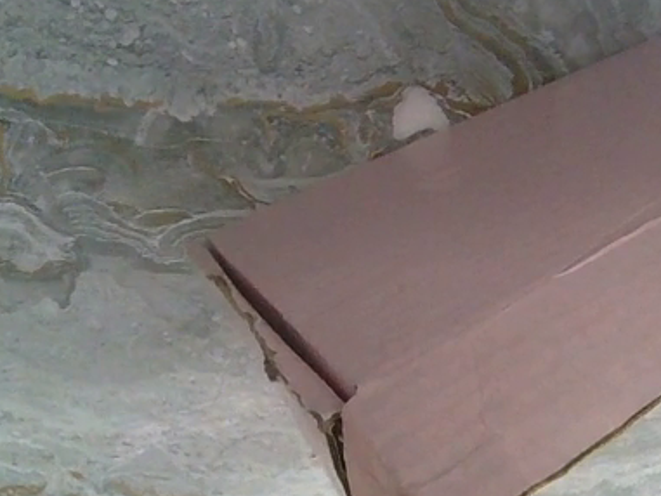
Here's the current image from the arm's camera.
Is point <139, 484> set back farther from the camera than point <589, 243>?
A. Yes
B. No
A.
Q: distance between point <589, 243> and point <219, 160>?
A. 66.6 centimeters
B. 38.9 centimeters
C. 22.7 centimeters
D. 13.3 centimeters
D.
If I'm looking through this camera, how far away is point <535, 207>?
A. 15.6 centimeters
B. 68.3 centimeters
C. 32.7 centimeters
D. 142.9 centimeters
A.
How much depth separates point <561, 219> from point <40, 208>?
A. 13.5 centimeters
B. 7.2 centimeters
B.
